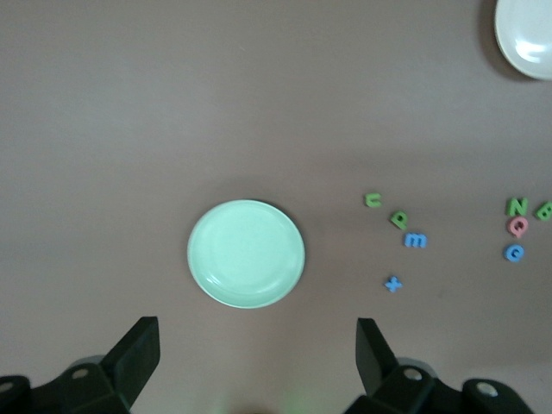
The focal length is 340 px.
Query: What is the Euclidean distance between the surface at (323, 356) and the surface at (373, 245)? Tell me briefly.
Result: The surface at (323, 356) and the surface at (373, 245) sit about 24.8 cm from each other.
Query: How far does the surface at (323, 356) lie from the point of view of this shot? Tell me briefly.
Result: Measured from the camera, the surface at (323, 356) is 66.2 cm away.
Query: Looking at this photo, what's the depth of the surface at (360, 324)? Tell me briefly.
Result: Seen from the camera, the surface at (360, 324) lies at a depth of 14.7 cm.
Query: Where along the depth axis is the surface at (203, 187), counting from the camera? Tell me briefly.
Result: From the viewpoint of this photo, the surface at (203, 187) is 57.7 cm away.
